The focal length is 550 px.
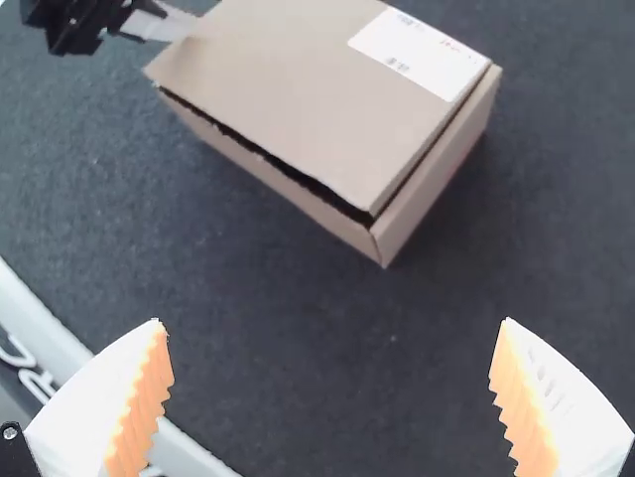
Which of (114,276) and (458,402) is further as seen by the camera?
(114,276)

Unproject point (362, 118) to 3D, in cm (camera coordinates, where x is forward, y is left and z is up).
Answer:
(28.0, -2.0, 6.9)

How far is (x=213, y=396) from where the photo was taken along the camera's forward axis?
35.8cm

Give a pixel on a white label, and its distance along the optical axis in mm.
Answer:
(419, 55), 287 mm

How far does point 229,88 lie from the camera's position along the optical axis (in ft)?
0.980

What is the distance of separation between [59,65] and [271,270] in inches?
12.21

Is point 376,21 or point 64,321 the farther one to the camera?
point 64,321

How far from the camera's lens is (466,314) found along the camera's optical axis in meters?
0.345

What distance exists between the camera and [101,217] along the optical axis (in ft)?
1.318

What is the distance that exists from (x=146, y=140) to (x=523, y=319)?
1.026ft

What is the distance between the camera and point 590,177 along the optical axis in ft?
1.149

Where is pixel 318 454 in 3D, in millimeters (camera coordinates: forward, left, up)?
(340, 4, -135)

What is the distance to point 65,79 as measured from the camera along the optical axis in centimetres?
44.3

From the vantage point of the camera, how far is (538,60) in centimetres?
37.5

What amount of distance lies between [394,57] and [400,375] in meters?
0.197

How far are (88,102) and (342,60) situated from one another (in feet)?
0.860

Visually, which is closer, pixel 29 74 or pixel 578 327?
pixel 578 327

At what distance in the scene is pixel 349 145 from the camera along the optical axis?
27.7 centimetres
